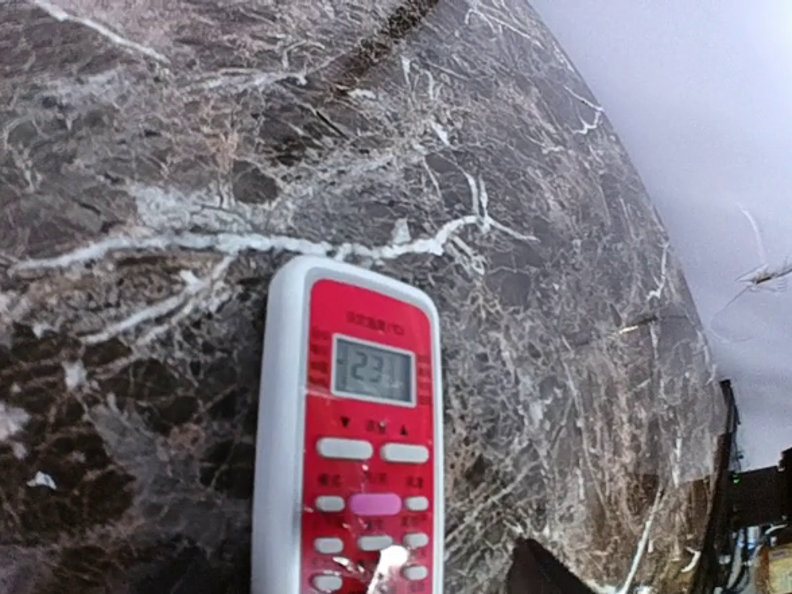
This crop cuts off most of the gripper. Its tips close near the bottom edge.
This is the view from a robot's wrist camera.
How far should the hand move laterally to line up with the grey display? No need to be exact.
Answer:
Probably 3 mm to the right.
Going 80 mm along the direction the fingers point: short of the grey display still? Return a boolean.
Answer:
False
